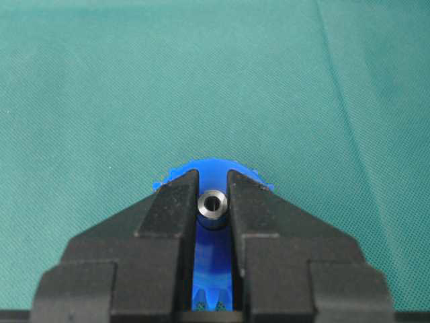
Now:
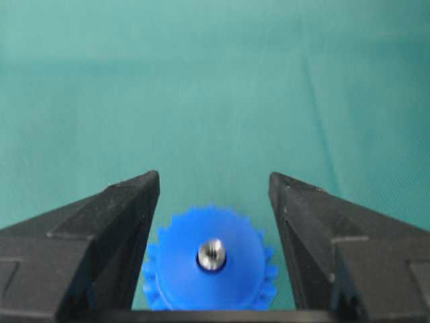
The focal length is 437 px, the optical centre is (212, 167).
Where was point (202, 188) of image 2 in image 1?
[204, 141]
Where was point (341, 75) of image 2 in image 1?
[360, 22]
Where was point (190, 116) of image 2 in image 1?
[193, 64]
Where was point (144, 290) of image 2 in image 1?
hidden
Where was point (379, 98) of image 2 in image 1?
[402, 47]
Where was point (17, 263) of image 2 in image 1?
on the gripper
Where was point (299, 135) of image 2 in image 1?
[312, 86]
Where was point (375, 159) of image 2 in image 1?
[395, 113]
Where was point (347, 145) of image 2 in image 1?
[365, 97]
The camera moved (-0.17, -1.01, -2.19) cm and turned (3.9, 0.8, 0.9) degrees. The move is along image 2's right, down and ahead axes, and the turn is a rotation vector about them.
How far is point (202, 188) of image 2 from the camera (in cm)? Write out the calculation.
Match in image 1: (204, 141)
Lens distortion: small
Corrected for the turn = (204, 141) rotated by (-3.9, -0.8, -0.9) degrees = (198, 171)
Disparity in y = 171 - 188 = -17 px
Pixels from centre = 171 - 167 = 4 px
Depth = (focal length * move down - pixels from centre * move ahead) / disparity = (437 * (-1.01) - 4 * (-2.19)) / (-17) = (-441.37 - (-8.76)) / (-17) = -432.61 / (-17) = 25.4 cm
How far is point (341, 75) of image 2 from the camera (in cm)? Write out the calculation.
Match in image 1: (360, 22)
Lens distortion: small
Corrected for the turn = (360, 22) rotated by (-3.9, -0.8, -0.9) degrees = (348, 53)
Disparity in y = 53 - 75 = -22 px
Pixels from centre = 53 - 167 = -114 px
Depth = (focal length * move down - pixels from centre * move ahead) / disparity = (437 * (-1.01) - (-114) * (-2.19)) / (-22) = (-441.37 - 249.66) / (-22) = -691.03 / (-22) = 31.4 cm
